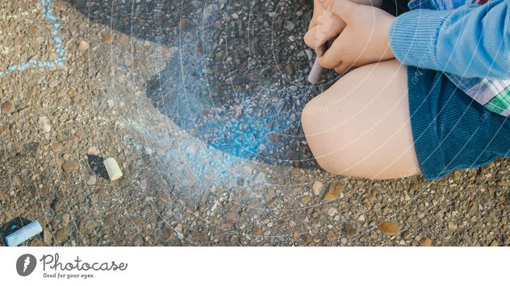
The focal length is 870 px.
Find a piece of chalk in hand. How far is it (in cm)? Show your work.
Location: (317, 64)
Opposite edges: (311, 83), (330, 39)
Apparent span = √((330 − 311)² + (83 − 39)²) = 48 px
Physical span ≈ 4.5 cm
Distance from the camera = focal length × physical span ÷ apparent span = 870 × 4.5 ÷ 48 = 81.6 cm
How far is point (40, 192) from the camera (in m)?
0.797
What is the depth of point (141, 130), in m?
0.826
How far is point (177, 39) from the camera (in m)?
0.851
